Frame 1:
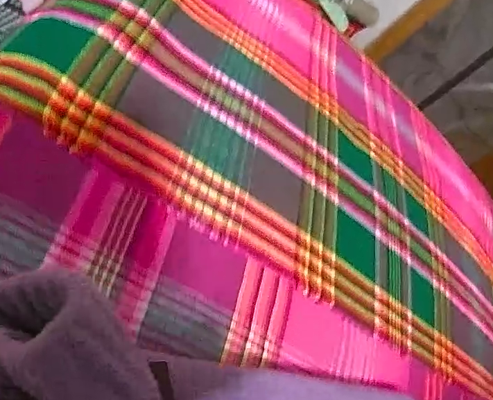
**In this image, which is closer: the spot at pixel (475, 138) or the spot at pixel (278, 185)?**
spot at pixel (278, 185)

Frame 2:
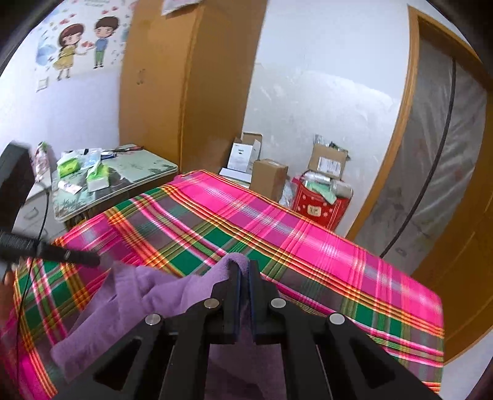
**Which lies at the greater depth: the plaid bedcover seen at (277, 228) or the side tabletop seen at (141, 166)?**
side tabletop

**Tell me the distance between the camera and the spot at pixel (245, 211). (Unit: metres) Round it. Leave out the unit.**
0.39

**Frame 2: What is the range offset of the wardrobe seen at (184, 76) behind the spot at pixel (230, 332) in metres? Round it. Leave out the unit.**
0.59

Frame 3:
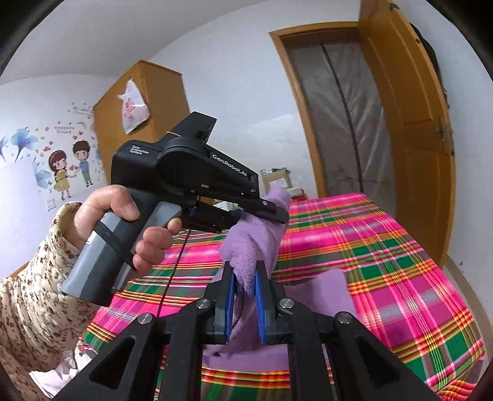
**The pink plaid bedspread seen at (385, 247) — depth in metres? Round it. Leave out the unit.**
0.32

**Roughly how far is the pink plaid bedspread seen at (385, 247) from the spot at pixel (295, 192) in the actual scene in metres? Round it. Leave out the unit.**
1.03

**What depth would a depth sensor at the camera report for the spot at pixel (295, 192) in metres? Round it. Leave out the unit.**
1.32

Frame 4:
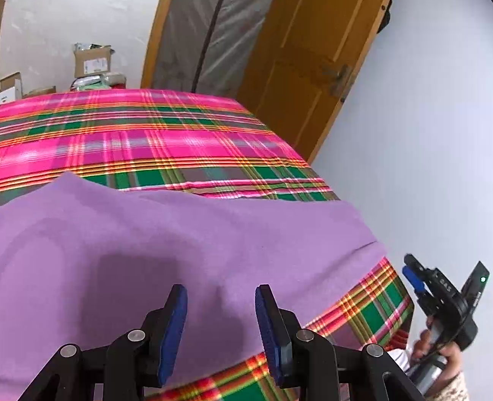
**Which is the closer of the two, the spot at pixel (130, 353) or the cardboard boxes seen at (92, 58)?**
spot at pixel (130, 353)

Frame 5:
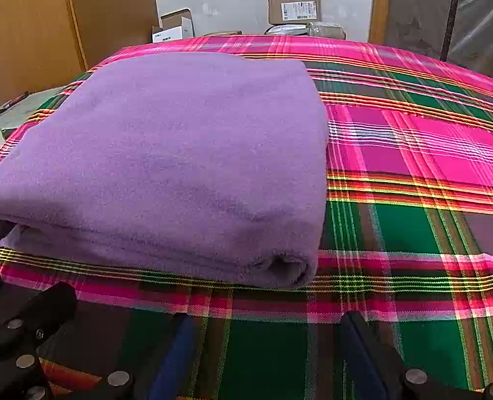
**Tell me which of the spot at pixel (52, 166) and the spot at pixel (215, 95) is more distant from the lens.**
spot at pixel (215, 95)

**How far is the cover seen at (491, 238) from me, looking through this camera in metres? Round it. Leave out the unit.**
0.14

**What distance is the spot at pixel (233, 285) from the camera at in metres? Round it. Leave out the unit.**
0.13

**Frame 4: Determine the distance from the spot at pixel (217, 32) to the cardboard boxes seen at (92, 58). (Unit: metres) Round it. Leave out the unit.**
0.87

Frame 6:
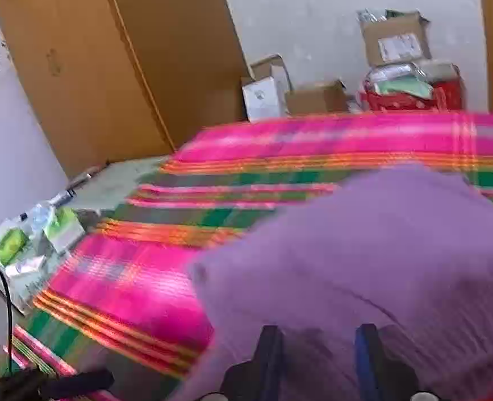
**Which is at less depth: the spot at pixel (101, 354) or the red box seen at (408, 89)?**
spot at pixel (101, 354)

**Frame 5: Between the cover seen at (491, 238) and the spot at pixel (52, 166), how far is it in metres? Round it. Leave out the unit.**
0.26

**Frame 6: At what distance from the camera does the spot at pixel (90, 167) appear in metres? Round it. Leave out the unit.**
1.39

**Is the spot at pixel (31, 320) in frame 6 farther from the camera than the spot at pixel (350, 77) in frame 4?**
No

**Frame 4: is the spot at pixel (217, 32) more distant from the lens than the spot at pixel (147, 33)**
Yes

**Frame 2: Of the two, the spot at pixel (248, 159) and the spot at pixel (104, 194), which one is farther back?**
spot at pixel (248, 159)

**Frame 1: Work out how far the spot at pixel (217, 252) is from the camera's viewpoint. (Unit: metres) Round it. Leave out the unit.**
0.18

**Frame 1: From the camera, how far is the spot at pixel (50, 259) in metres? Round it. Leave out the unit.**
0.14

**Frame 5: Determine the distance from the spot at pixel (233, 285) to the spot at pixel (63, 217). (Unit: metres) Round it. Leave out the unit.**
0.09

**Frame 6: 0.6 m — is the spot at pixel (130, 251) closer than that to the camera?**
Yes

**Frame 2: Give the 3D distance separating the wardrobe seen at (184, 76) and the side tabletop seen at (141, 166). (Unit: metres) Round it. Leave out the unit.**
0.47

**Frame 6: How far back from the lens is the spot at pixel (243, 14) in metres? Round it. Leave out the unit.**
1.28

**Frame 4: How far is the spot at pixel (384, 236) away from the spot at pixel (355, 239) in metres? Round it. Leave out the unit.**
0.73

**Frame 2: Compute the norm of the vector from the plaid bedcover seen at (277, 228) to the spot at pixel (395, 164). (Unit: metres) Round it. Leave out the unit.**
1.22

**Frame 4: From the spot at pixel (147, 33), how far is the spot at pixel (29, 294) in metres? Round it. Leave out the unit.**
1.32

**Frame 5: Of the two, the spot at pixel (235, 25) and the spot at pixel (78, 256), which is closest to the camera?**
spot at pixel (78, 256)

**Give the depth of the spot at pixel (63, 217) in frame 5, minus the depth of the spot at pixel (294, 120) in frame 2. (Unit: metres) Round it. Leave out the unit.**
-0.90

